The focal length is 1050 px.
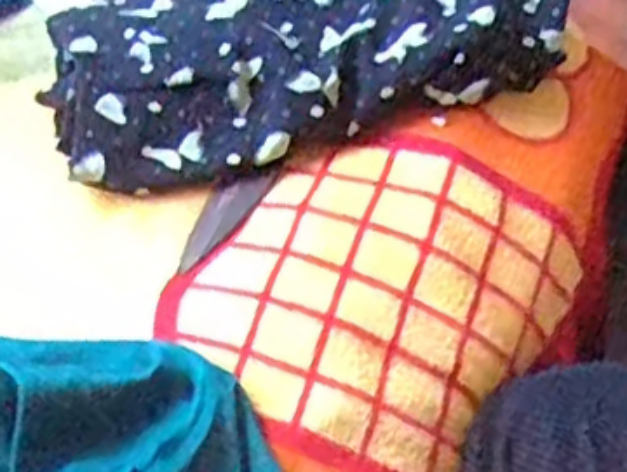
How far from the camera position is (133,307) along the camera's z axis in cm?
51.4

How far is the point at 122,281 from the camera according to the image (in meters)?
0.526

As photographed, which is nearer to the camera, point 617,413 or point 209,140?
point 617,413

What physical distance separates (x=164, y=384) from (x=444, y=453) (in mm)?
134

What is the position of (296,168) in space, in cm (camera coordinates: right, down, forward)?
(-0.9, -3.6, 55.3)

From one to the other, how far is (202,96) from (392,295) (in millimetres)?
149

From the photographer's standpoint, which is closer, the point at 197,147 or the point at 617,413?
the point at 617,413

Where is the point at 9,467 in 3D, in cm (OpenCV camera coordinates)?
(-12.5, 9.5, 43.6)

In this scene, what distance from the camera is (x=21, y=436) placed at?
0.439m

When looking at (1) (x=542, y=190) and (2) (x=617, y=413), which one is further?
(1) (x=542, y=190)

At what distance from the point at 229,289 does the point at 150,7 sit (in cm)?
18.5

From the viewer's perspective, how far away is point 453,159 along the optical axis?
1.808 feet

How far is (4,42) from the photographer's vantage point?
0.645 metres

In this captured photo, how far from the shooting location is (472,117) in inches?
22.22

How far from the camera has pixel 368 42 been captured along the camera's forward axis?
0.558 meters

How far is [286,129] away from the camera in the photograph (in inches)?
21.72

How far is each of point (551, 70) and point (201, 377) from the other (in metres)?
0.269

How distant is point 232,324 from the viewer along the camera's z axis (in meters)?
0.494

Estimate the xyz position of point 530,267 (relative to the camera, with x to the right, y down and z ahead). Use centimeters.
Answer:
(11.1, 1.6, 54.1)

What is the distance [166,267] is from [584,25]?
29.1 centimetres

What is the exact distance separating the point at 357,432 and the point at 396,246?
0.326ft
